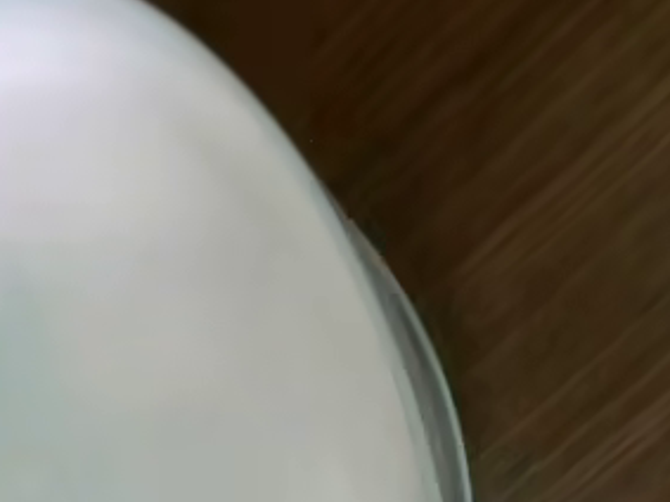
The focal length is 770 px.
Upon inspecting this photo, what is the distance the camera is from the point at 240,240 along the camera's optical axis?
161 mm

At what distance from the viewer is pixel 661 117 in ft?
0.495

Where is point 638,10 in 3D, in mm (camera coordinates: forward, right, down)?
(150, 62, -49)

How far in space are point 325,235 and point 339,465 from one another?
4.9 cm

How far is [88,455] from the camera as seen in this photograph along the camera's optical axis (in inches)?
6.90

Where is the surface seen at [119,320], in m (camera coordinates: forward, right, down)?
(0.169, -0.044, 0.015)

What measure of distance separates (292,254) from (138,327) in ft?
0.121

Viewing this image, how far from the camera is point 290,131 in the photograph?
0.167m

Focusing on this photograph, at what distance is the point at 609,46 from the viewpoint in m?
0.152

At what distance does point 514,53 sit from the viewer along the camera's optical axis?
0.511 feet

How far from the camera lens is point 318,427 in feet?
0.538

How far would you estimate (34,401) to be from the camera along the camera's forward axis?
176 mm

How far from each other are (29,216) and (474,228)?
9.2cm

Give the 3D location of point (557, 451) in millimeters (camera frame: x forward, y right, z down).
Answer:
(163, 49, 44)

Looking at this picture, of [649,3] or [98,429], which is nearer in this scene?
[649,3]

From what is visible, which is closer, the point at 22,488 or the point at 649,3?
the point at 649,3

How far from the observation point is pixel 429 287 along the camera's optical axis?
0.164 meters

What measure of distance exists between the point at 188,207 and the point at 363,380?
5.0cm

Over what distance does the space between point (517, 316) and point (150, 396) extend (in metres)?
0.080

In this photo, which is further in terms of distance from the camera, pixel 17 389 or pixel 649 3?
pixel 17 389
